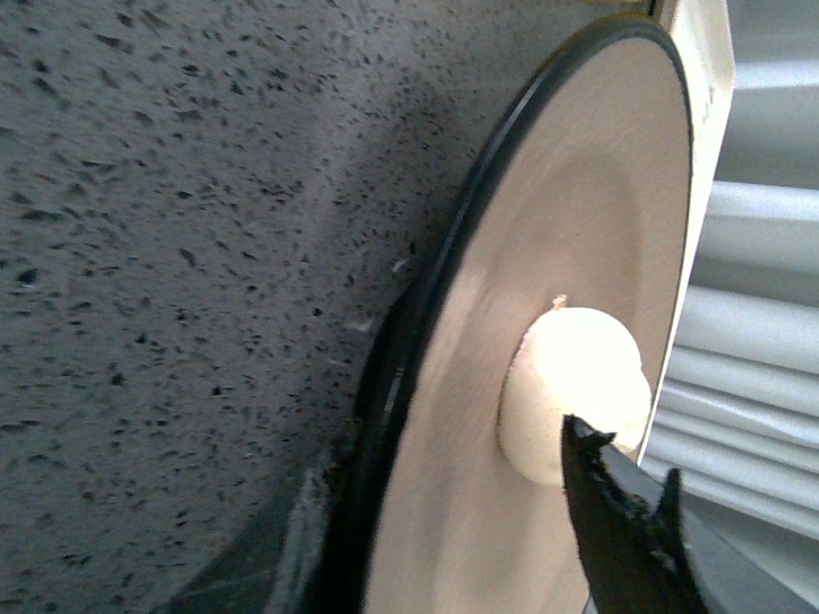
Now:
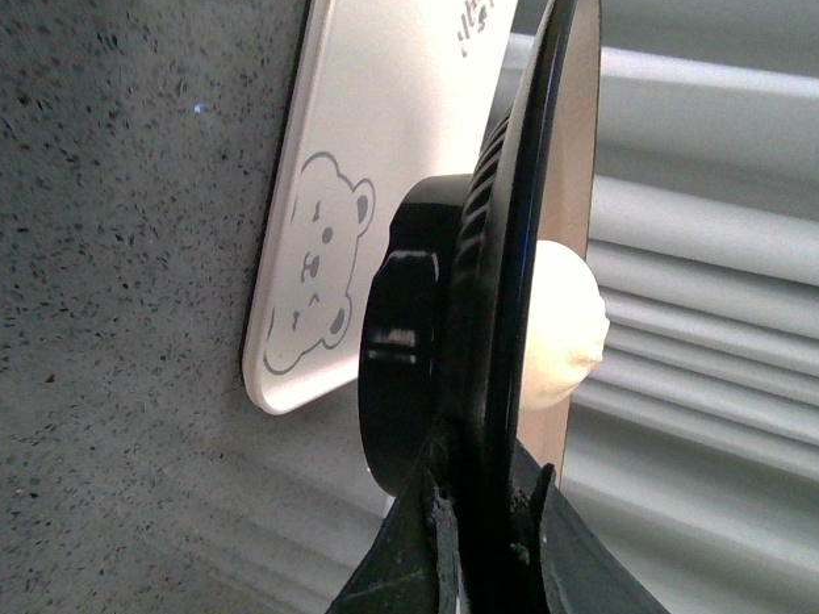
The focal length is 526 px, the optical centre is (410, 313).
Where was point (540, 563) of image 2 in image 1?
on the gripper
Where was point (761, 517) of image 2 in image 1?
out of view
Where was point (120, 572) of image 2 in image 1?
out of view
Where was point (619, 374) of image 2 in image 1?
out of view
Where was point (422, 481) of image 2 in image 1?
on the gripper
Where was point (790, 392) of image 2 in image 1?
out of view
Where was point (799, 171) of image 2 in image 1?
out of view
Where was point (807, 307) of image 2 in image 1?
out of view
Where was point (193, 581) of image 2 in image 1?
out of view
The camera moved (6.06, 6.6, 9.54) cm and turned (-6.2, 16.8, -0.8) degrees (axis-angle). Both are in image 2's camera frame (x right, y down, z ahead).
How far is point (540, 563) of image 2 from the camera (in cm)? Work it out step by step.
In image 1: it moves with the camera, so can't triangulate
Depth ~ 6.2 cm
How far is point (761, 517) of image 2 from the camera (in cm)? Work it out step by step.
In image 1: out of view, so can't triangulate
Depth ~ 46.4 cm
